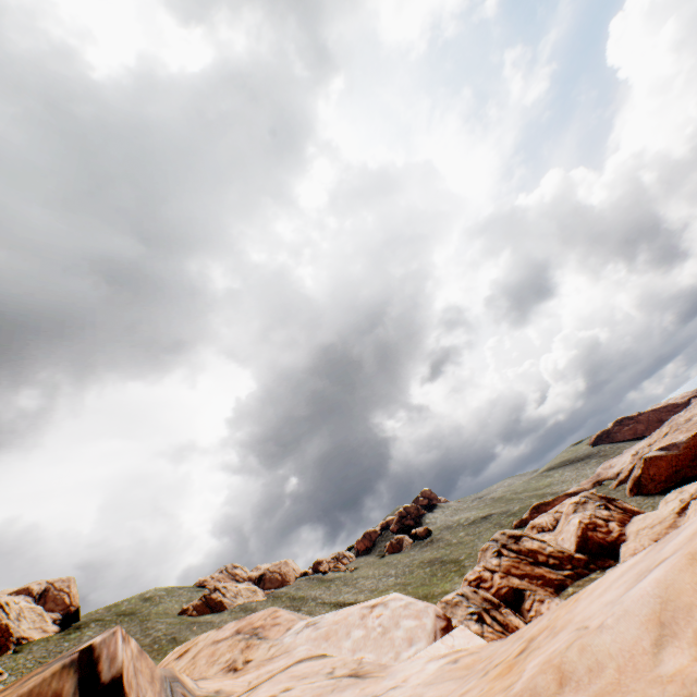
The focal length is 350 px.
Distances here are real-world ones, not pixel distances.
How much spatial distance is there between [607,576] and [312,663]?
6958 mm

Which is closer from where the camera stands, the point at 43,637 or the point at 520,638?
the point at 520,638

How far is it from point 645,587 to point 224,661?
23.4 meters

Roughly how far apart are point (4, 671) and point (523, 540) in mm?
85682

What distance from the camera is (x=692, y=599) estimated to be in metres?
2.27

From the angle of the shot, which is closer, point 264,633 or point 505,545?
point 264,633

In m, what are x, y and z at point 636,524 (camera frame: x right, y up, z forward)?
(38.10, -23.26, 46.09)

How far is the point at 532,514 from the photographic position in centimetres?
7250

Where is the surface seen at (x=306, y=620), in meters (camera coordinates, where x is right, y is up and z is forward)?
(-2.46, -15.91, 20.41)

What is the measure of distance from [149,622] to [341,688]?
93476mm

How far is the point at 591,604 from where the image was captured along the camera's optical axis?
338 centimetres

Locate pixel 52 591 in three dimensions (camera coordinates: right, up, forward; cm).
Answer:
(-6544, -5387, 7712)

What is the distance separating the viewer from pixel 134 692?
945 centimetres

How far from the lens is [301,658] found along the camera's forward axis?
840 cm

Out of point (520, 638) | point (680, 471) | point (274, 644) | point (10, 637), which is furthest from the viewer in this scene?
point (10, 637)

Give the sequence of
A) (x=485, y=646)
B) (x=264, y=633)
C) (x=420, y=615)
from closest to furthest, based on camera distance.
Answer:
1. (x=485, y=646)
2. (x=420, y=615)
3. (x=264, y=633)

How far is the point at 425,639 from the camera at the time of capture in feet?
52.2

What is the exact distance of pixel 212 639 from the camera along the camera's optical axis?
69.4 feet

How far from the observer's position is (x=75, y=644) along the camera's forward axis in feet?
211

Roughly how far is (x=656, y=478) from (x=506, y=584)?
35.9 metres

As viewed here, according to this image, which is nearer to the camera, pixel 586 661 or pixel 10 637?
pixel 586 661

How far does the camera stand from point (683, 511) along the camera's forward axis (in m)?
43.1

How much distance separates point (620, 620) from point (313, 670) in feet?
24.0
